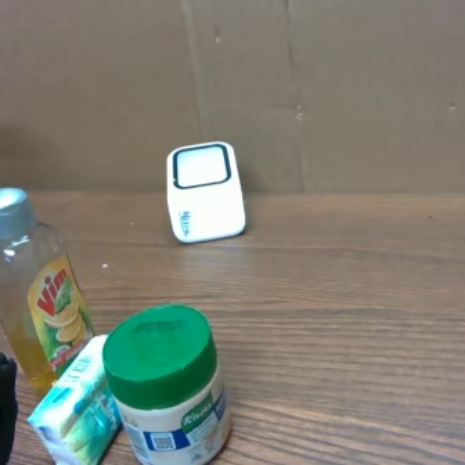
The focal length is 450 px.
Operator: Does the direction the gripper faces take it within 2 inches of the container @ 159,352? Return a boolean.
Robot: false
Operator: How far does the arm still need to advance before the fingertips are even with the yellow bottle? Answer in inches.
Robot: ~6.9 inches
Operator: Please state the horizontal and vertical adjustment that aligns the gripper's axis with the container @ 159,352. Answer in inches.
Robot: 2.2 inches to the left and 4.3 inches down
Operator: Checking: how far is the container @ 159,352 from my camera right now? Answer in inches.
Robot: ~10.1 inches
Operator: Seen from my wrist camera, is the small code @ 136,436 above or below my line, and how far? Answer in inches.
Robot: 6.2 inches down
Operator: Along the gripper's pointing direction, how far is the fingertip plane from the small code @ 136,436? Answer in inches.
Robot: ~4.4 inches
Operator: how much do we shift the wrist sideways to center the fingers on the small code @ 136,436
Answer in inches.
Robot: 2.8 inches to the left
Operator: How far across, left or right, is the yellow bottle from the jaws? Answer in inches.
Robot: 5.8 inches to the left
